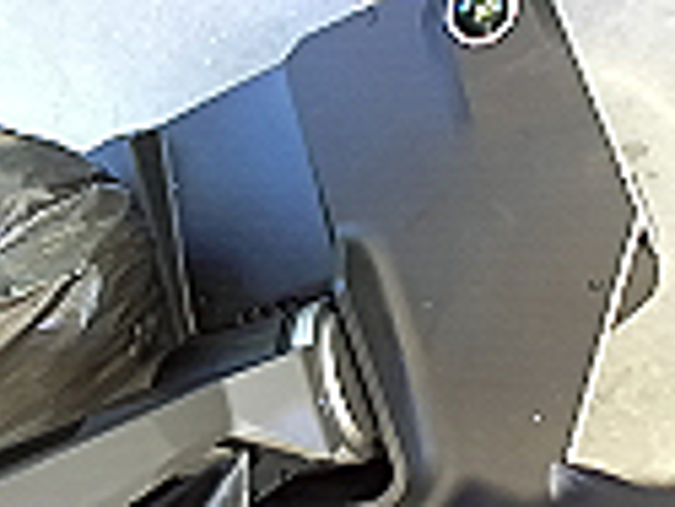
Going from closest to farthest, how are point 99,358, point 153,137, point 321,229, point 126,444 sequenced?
point 126,444 → point 99,358 → point 321,229 → point 153,137

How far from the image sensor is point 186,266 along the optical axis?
0.522 meters

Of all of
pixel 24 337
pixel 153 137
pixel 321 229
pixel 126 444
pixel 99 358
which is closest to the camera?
pixel 126 444

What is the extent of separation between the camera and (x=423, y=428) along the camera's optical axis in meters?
0.382

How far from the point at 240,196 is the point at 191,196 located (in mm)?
62

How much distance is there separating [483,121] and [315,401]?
9.94 inches

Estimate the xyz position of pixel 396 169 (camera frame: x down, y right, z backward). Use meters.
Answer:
(-0.071, 0.050, -0.414)

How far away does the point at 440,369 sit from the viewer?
385 mm

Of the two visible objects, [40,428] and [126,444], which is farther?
[40,428]

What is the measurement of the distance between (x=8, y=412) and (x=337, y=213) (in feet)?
0.923

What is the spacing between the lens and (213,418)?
26.2 cm

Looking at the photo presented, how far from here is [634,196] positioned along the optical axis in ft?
1.161

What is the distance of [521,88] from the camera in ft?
1.249

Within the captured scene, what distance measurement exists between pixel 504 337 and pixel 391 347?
88 millimetres

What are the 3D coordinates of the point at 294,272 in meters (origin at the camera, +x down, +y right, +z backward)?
(0.018, -0.042, -0.473)

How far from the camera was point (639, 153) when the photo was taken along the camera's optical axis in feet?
2.002

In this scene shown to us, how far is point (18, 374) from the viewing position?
31.0 centimetres

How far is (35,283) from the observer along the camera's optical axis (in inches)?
12.72

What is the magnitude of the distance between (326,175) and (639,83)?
438mm

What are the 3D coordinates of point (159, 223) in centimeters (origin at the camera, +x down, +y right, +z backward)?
(-3.2, -19.2, -52.3)

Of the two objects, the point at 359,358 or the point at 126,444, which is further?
the point at 359,358

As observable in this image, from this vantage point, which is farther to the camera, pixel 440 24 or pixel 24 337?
pixel 440 24

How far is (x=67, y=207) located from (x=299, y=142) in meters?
0.219
